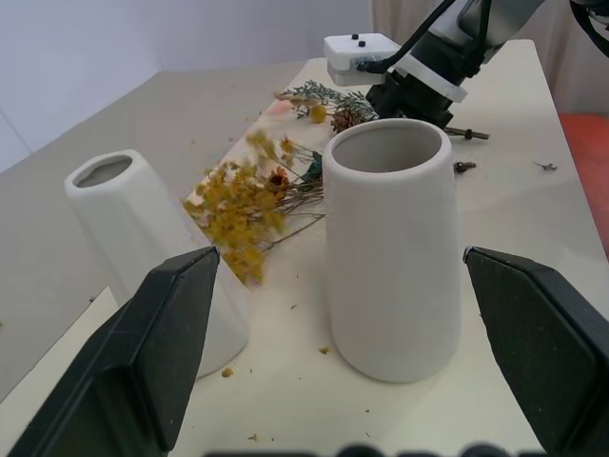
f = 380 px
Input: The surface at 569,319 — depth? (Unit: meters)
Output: 0.062 m.
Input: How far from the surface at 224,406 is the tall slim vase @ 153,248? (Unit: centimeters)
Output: 10.7 cm.
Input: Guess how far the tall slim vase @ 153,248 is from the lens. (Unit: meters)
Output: 0.187 m.
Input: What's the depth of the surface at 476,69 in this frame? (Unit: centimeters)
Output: 29.4 cm.
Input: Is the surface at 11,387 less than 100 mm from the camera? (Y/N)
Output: N.
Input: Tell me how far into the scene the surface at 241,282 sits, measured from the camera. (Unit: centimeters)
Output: 29.7 cm.
